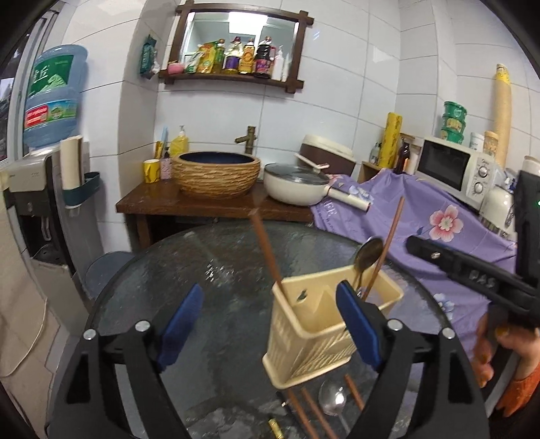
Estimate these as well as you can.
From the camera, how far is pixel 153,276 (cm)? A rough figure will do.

38 centimeters

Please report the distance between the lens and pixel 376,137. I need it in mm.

1169 millimeters

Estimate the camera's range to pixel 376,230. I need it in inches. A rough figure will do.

29 inches

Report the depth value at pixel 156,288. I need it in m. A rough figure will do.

0.36 meters

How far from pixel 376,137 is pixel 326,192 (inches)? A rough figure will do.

30 inches

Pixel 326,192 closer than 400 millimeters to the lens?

No

